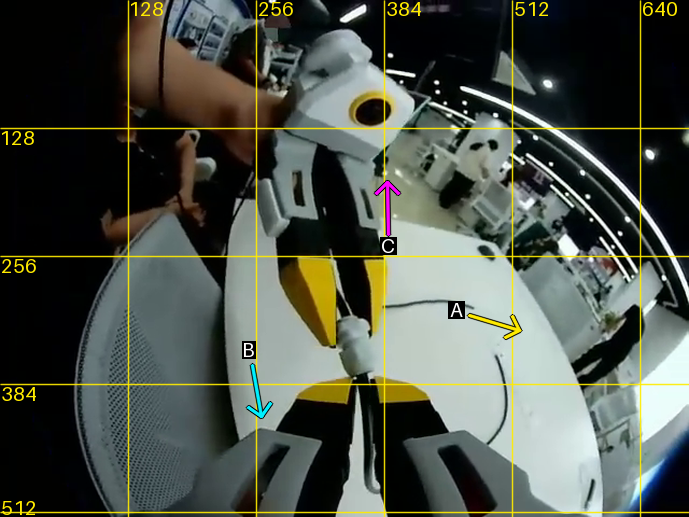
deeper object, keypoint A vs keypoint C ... keypoint C
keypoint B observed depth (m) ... 0.2
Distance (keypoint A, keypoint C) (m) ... 3.0
